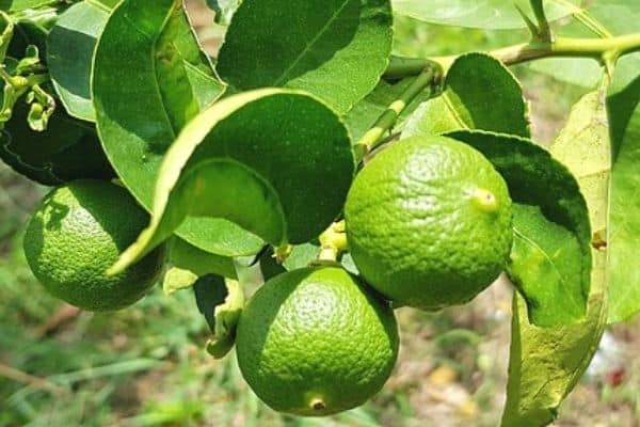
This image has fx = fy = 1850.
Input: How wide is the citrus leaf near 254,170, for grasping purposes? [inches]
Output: I'd estimate 1.7 inches.
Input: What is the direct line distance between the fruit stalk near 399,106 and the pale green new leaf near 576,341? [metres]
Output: It's about 0.096 metres.
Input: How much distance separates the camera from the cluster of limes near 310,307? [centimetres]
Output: It's 52.2 centimetres away.
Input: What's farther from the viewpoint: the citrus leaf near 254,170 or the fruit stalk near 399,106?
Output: the fruit stalk
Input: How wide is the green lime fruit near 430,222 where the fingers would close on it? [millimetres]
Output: Around 49 millimetres across.
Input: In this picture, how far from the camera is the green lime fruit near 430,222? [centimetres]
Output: The green lime fruit near 430,222 sits about 52.0 centimetres away.
